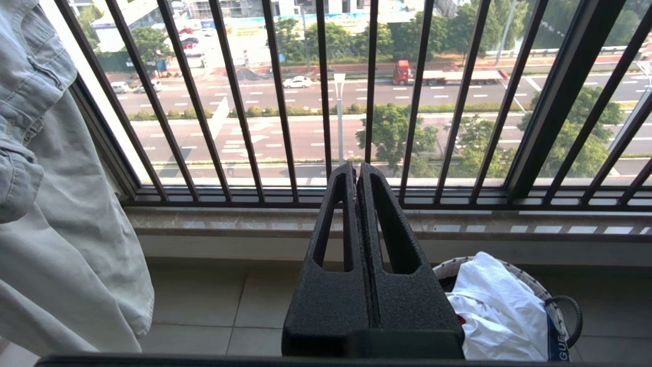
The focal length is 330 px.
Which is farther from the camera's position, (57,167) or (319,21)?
(319,21)

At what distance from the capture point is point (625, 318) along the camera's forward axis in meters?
1.171

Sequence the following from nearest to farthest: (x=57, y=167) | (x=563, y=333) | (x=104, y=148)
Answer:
(x=57, y=167) → (x=563, y=333) → (x=104, y=148)

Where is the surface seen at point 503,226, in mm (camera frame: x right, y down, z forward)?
(621, 139, 1156)

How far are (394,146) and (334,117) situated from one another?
21.7 centimetres

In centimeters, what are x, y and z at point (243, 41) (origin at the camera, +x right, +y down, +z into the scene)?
(-20.9, -37.0, 84.7)

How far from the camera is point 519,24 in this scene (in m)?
0.788

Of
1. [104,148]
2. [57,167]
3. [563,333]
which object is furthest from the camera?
[104,148]

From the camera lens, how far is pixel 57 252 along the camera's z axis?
50.1 centimetres

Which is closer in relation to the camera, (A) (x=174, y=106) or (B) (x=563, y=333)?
(B) (x=563, y=333)

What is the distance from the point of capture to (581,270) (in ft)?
4.179

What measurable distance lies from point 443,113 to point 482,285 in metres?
0.489

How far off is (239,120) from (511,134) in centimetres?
83.6

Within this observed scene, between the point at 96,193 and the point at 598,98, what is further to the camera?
the point at 598,98

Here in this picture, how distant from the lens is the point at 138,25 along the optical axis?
83.8cm

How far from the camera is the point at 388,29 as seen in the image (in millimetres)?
813

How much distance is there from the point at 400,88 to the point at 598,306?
3.607 feet

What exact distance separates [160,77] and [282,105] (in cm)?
35.5

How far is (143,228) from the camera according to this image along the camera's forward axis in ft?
4.024

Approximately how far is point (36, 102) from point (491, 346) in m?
0.938

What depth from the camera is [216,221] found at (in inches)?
48.51

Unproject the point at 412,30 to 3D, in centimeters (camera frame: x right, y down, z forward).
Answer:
(21.2, -38.3, 81.2)

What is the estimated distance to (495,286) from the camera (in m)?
0.842
